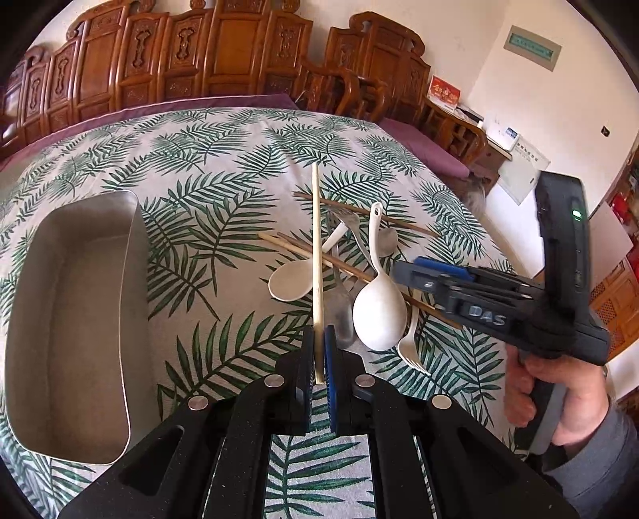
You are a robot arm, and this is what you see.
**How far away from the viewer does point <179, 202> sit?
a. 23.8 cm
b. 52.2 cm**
a

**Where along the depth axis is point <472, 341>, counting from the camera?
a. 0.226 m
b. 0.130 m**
a

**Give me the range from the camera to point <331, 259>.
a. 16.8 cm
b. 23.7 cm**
b

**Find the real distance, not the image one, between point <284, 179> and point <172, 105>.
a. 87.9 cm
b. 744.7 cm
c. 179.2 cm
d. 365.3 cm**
a

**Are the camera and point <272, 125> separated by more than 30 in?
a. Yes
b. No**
b

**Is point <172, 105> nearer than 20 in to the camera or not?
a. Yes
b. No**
b

